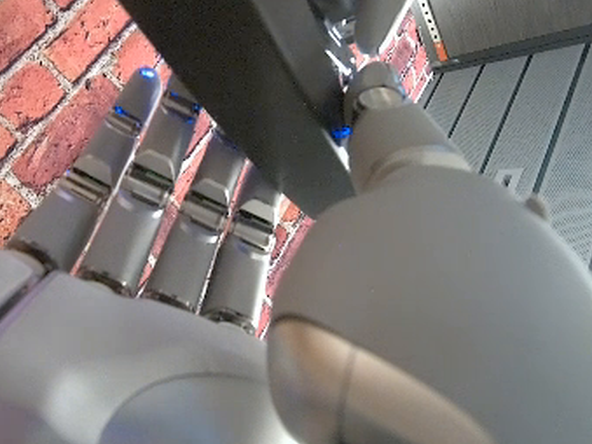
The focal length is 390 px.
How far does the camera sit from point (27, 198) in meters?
0.455

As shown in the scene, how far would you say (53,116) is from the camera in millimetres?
470

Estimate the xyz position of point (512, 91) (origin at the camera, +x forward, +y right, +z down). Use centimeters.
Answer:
(188.4, 86.4, -50.8)

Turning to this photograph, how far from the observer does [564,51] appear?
189.4 centimetres

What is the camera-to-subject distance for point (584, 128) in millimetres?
1658

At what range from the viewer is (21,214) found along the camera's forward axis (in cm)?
45.1

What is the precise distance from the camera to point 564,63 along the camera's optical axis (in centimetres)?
185.8

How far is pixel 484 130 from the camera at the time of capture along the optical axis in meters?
1.854

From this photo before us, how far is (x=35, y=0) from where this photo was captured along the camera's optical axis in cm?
44.2

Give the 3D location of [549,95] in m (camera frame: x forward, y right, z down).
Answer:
(1.803, 0.950, -0.464)

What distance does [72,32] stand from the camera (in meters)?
0.479
